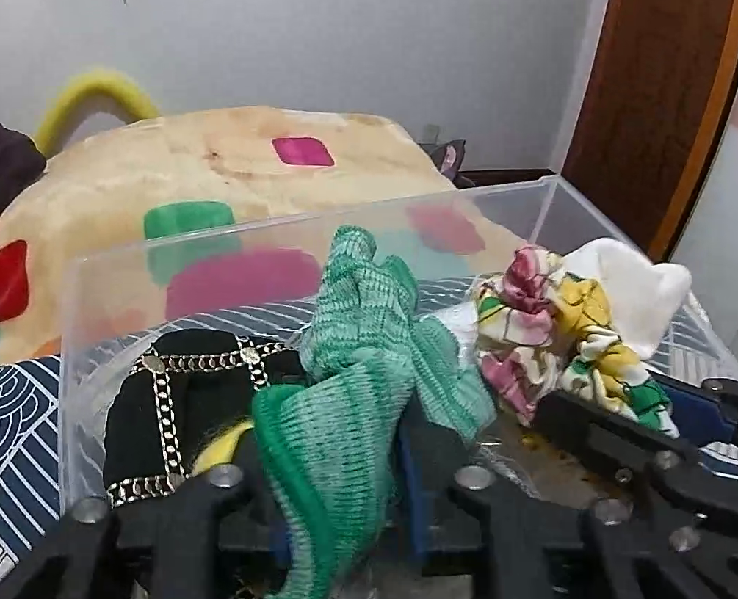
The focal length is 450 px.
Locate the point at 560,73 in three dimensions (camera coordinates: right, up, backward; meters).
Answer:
(0.945, 1.086, -1.857)

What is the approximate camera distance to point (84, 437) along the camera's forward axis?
0.389 ft

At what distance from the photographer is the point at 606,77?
174.2 centimetres

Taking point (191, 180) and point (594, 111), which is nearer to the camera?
point (191, 180)

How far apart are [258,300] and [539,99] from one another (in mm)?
2142

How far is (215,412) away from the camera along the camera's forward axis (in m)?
0.161

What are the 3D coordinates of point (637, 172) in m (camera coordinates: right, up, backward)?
(1.226, 0.560, -1.730)

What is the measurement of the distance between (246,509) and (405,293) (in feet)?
0.261

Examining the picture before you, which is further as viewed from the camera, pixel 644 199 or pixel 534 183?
pixel 644 199

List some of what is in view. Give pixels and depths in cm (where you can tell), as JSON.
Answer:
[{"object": "green knitted cloth", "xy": [343, 391], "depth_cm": 9.8}, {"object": "clear plastic box", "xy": [277, 234]}, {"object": "white cloth", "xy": [637, 288], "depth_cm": 17.0}, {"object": "wooden door", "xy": [681, 9], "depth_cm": 125.8}]

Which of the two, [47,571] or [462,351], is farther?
[462,351]

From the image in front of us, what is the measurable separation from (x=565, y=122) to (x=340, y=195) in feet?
6.435

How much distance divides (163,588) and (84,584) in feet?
0.046

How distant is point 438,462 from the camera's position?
89 mm

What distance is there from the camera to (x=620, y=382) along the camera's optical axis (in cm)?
12.2

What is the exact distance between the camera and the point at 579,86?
1897mm

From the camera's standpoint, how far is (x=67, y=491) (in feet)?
0.320

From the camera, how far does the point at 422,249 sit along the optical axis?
0.782 ft
